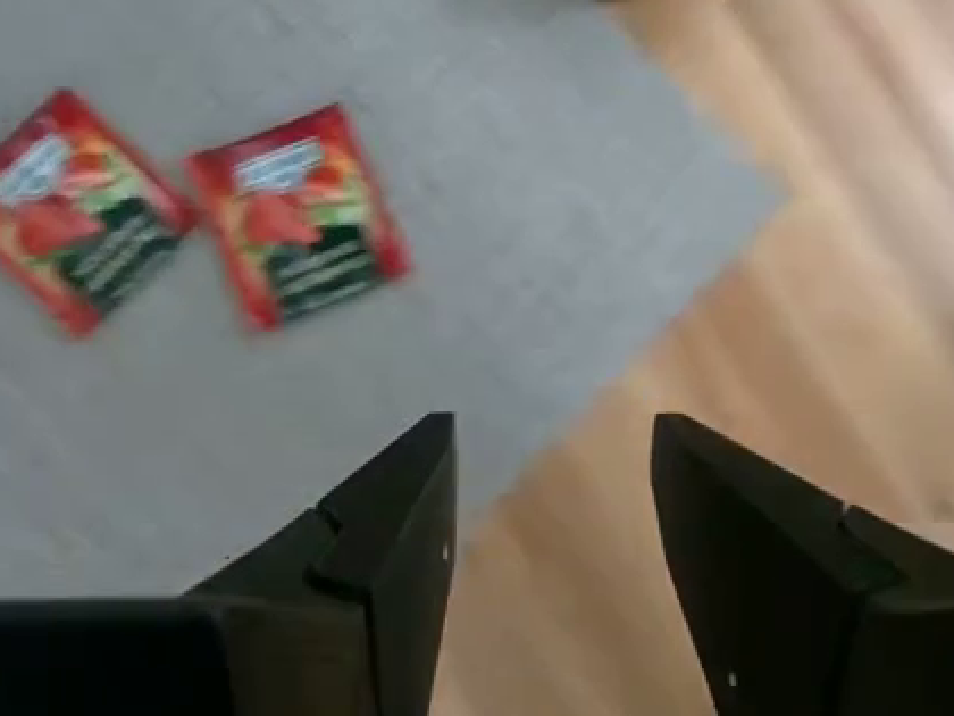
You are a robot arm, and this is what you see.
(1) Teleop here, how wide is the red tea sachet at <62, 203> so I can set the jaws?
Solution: 76 millimetres
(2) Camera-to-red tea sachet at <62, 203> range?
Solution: 279 millimetres
